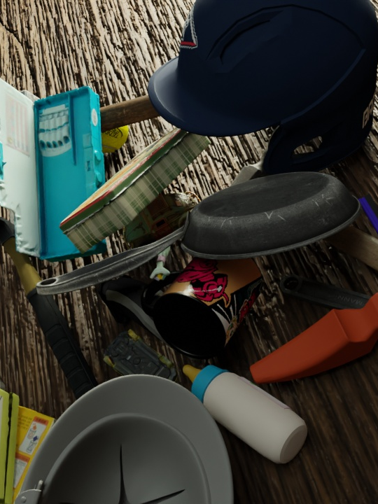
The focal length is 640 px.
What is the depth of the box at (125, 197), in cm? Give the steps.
Edges: (74, 245), (200, 135)
True span ≈ 20.6 cm
Apparent span = √((200 − 74)² + (245 − 135)²) = 167 px
Depth = focal length × true span / apparent span = 640 × 20.6 / 167 = 78.9 cm
